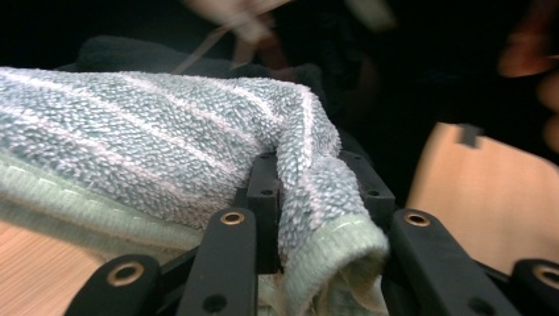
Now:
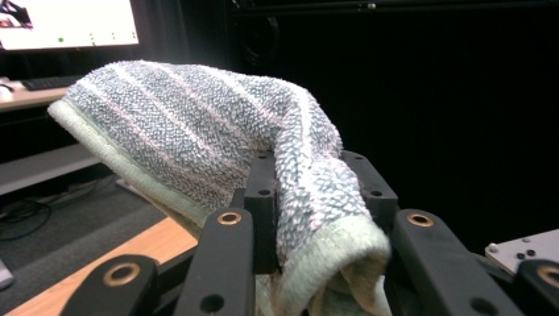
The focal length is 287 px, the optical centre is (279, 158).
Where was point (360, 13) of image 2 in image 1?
out of view
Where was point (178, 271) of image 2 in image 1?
on the gripper
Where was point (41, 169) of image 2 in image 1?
out of view
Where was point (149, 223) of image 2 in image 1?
hidden
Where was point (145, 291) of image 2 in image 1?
on the gripper
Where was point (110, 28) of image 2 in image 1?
out of view
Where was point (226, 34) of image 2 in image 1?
out of view
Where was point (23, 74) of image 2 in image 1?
out of view
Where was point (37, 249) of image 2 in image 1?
out of view
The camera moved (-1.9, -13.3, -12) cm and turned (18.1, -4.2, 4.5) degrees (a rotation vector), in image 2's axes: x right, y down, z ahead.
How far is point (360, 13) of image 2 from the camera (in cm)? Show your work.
Match in image 1: out of view, so can't triangulate
Depth ≈ 101.2 cm
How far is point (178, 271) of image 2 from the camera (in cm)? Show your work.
Match in image 1: it moves with the camera, so can't triangulate
Depth ≈ 6.6 cm
